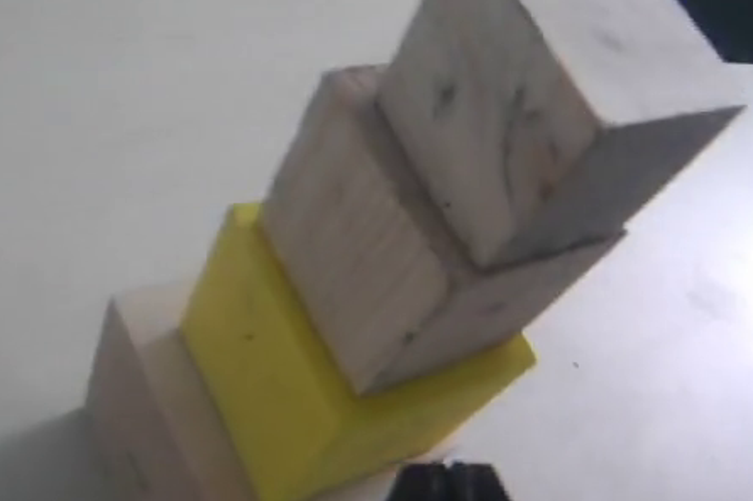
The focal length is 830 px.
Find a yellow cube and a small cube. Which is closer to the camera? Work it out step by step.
Yellow cube: pixel (308, 435), depth ~ 18.9 cm
Small cube: pixel (554, 87), depth ~ 12.0 cm
Depths: 12.0 < 18.9
Answer: small cube
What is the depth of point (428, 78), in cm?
13.8
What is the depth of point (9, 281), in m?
0.302
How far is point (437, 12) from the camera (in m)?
0.132
